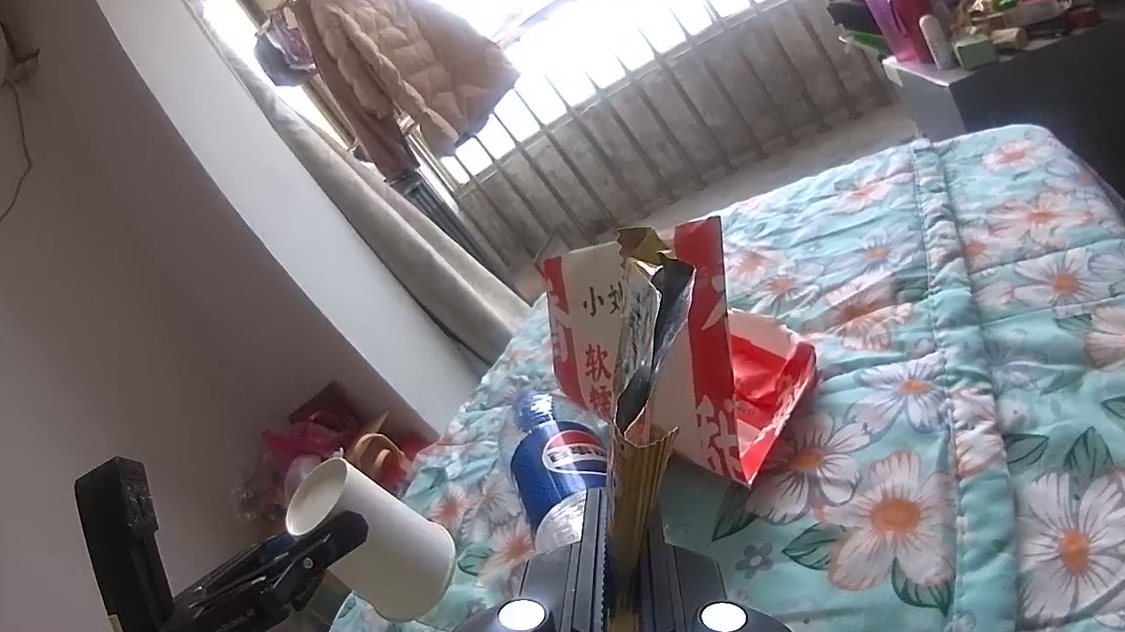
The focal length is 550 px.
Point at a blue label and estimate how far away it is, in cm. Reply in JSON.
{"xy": [558, 461], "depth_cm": 27.8}
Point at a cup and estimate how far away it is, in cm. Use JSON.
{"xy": [400, 569], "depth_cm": 26.0}
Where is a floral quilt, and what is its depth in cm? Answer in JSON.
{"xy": [1007, 481], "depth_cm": 18.1}
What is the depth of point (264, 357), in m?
1.238
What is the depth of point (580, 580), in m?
0.088
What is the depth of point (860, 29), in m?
1.247
